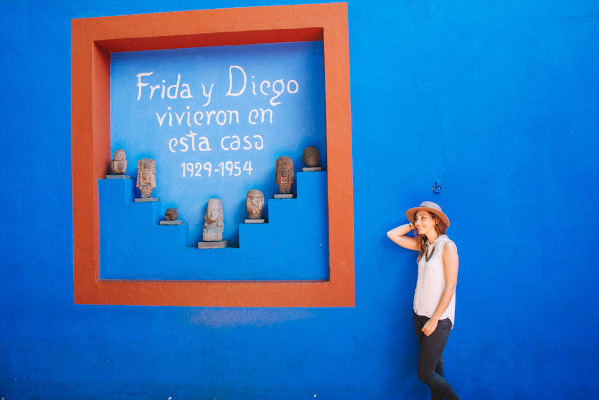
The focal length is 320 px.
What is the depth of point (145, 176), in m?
3.168
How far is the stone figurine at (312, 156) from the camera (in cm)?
306.1
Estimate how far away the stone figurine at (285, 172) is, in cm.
303.9
